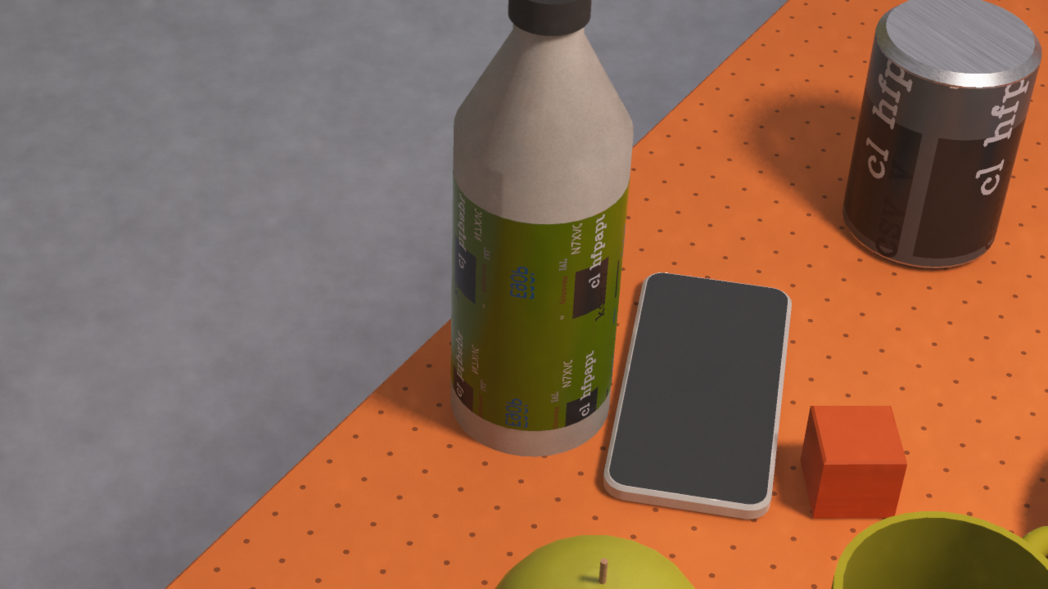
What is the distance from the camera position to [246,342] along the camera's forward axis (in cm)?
200.8

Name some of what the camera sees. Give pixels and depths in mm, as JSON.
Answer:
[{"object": "can", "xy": [939, 131], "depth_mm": 805}, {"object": "cube", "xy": [852, 461], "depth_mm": 714}]

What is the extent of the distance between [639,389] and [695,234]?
0.124 metres

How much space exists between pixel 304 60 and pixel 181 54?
16.7 centimetres

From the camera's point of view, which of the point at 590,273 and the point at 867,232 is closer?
the point at 590,273

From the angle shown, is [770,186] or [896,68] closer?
[896,68]

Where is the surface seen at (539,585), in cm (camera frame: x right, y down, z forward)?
(0.5, 9.8, 60.9)

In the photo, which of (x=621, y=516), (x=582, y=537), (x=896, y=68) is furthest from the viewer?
(x=896, y=68)

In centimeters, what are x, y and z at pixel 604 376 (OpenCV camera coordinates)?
(3.3, 3.4, 75.0)

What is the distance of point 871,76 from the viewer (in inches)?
32.46

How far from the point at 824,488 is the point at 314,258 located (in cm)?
145.3

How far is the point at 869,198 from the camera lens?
0.849 meters

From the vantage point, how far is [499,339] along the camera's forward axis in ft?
2.356

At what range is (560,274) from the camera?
0.693 meters

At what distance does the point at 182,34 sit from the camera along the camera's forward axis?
2.480 metres

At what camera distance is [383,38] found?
249.1 centimetres

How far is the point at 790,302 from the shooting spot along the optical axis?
32.55 inches

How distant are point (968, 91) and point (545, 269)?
0.735 feet
